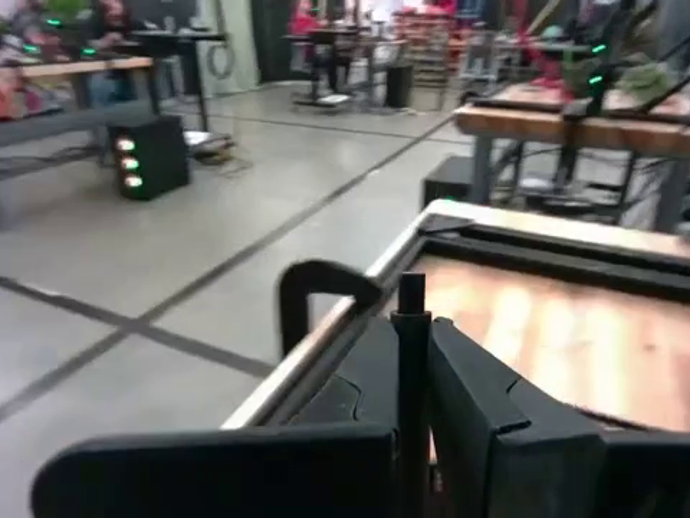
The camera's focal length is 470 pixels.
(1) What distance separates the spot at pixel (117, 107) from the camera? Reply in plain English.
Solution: About 3.15 m from the camera.
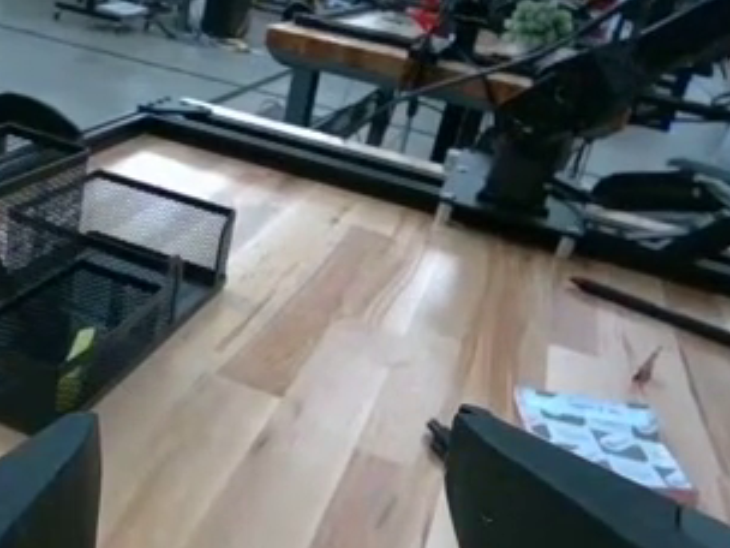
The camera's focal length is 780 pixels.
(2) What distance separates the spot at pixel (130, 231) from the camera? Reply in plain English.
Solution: About 0.48 m from the camera.
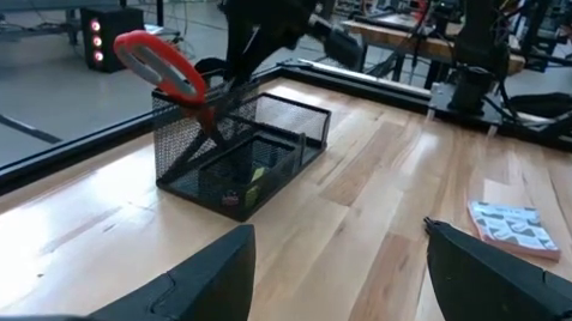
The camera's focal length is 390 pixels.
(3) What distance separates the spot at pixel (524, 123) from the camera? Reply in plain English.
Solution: About 0.60 m from the camera.
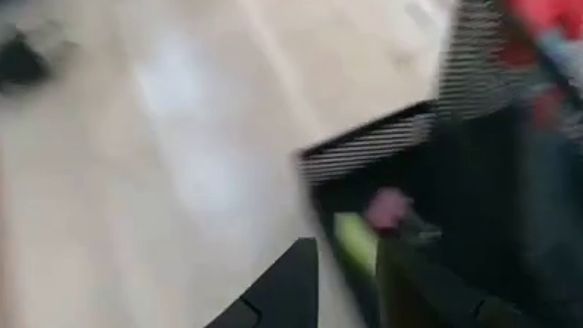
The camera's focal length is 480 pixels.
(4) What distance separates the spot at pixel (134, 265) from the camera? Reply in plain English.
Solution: About 0.19 m from the camera.
